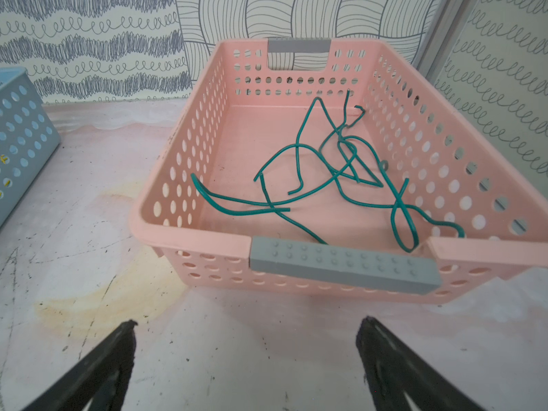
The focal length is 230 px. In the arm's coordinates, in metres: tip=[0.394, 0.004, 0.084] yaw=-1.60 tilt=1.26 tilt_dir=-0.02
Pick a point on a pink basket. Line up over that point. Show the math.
Pink basket: pixel (310, 264)
Where the gripper would land: (248, 372)
Offset right in the picture ≈ 0.027 m
Offset up in the picture ≈ 0.021 m
Picture right, in the arm's axes = (cos(yaw), sin(yaw)) = (cos(-1.60), sin(-1.60)) = (-0.029, -1.000)
Picture up, in the arm's axes = (-sin(yaw), cos(yaw)) = (1.000, -0.029)
Move = offset right · picture right + offset up · picture up = 0.027 · (-0.029, -1.000) + 0.021 · (1.000, -0.029) = (0.020, -0.028) m
New position = tip + move = (0.394, 0.004) + (0.020, -0.028) = (0.414, -0.024) m
Distance to move = √(0.020² + (-0.028)²) = 0.034 m
Already lined up (within 0.02 m)? 0.034 ≥ 0.02, so no
